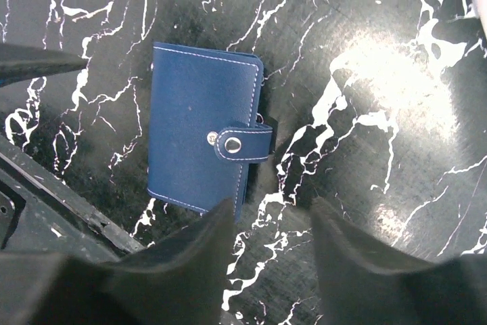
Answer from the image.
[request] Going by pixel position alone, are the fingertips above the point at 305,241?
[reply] yes
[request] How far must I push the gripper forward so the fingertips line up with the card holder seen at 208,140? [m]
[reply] 0.050
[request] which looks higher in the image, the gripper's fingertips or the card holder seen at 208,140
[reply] the card holder seen at 208,140
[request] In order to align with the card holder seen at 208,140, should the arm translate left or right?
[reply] left
